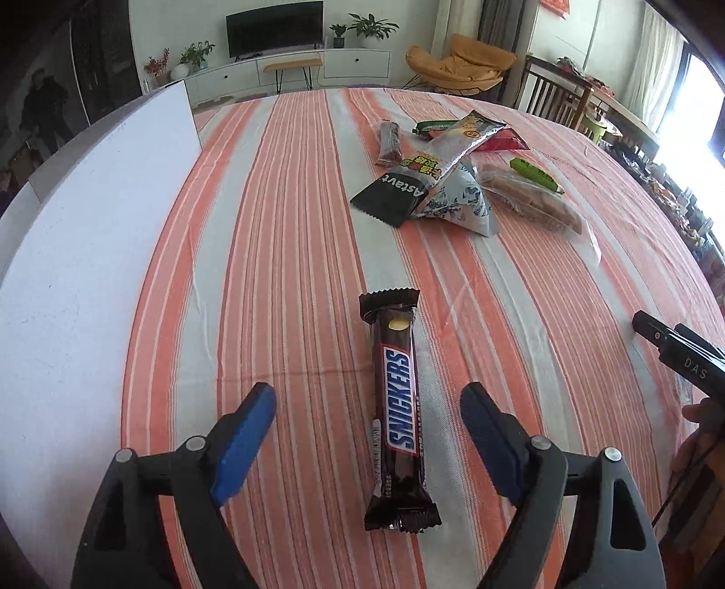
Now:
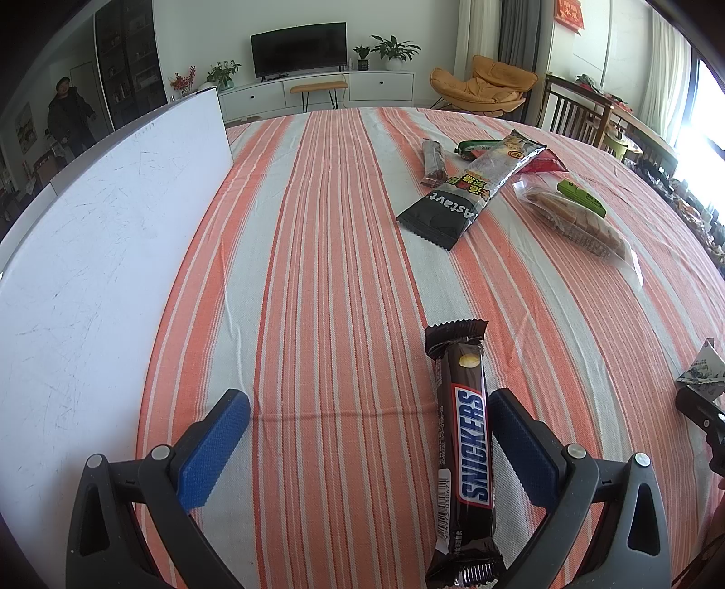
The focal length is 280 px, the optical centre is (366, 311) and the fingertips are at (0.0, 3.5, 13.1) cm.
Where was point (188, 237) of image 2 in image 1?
[160, 224]
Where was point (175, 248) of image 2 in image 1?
[149, 235]
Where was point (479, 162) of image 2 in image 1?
[436, 142]
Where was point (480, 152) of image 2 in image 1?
[438, 133]
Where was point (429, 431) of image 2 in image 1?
[366, 386]
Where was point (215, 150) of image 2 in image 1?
[182, 141]
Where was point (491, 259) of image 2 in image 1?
[436, 235]
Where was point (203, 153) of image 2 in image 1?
[172, 145]
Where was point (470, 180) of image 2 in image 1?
[422, 161]
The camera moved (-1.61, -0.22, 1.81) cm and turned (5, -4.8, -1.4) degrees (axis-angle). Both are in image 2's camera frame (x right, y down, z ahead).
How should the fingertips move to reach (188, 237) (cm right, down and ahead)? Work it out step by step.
Same point in image 1: (160, 224)
Lens distortion: too large to triangulate
Estimated depth: about 17.0 cm
Right of the camera: about -13.1 cm
Down from the camera: about -5.5 cm
Offset = (right, down, depth) - fingertips = (-13.1, -5.5, 17.0) - (0.0, 3.5, 13.1) = (-13.1, -9.0, 3.9) cm
Is that point where the fingertips would close? no
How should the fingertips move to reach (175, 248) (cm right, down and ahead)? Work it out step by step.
Same point in image 1: (149, 235)
Lens distortion: too large to triangulate
Estimated depth: about 15.3 cm
Right of the camera: about -12.9 cm
Down from the camera: about -4.2 cm
Offset = (right, down, depth) - fingertips = (-12.9, -4.2, 15.3) - (0.0, 3.5, 13.1) = (-12.9, -7.7, 2.2) cm
Is that point where the fingertips would close? no
